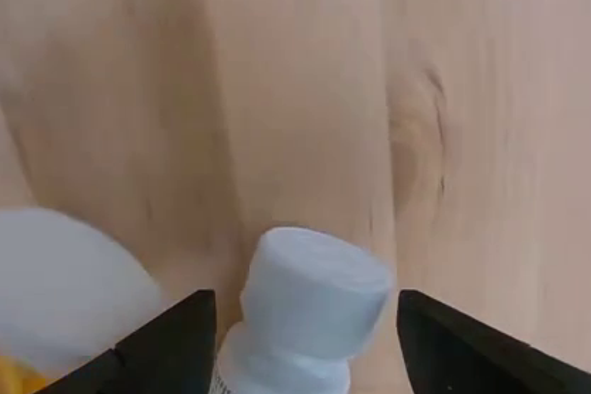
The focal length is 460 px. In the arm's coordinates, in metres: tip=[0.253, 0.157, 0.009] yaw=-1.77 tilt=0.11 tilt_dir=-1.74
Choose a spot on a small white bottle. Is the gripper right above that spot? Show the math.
Small white bottle: at (294, 330)
Spot straight below the gripper: (312, 305)
Gap right in the picture: about -0.006 m
Gap up in the picture: about -0.001 m
Picture right, in the arm's axes = (cos(yaw), sin(yaw)) = (cos(-1.77), sin(-1.77)) = (-0.198, -0.980)
Picture up, in the arm's axes = (-sin(yaw), cos(yaw)) = (0.980, -0.198)
Move = gap right * picture right + gap up * picture up = -0.006 * (-0.198, -0.980) + (-0.001) * (0.980, -0.198) = (0.000, 0.006) m
New position = tip + move = (0.253, 0.157) + (0.000, 0.006) = (0.253, 0.163) m
Length of the move = sqrt(0.000^2 + 0.006^2) = 0.006 m
Lined up (within 0.02 m)? 0.006 < 0.02, so yes
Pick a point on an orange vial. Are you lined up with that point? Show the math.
Orange vial: at (31, 311)
Spot straight below the gripper: (312, 305)
Gap right in the picture: about -0.060 m
Gap up in the picture: about 0.007 m
Picture right, in the arm's axes = (cos(yaw), sin(yaw)) = (cos(-1.77), sin(-1.77)) = (-0.198, -0.980)
Picture up, in the arm's axes = (-sin(yaw), cos(yaw)) = (0.980, -0.198)
Move = gap right * picture right + gap up * picture up = -0.060 * (-0.198, -0.980) + 0.007 * (0.980, -0.198) = (0.019, 0.057) m
New position = tip + move = (0.253, 0.157) + (0.019, 0.057) = (0.272, 0.214) m
Length of the move = sqrt(0.019^2 + 0.057^2) = 0.060 m
Lined up (within 0.02 m)? 0.060 >= 0.02, so no
